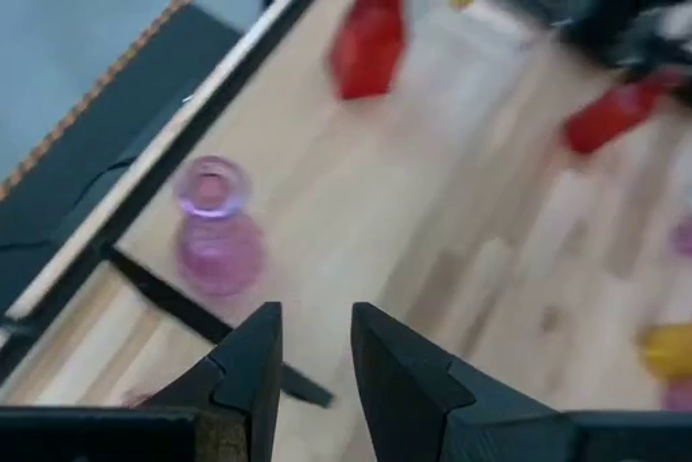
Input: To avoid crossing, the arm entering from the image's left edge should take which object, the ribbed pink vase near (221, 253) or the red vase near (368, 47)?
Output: The ribbed pink vase.
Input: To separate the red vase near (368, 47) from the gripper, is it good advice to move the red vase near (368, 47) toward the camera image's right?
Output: Yes.
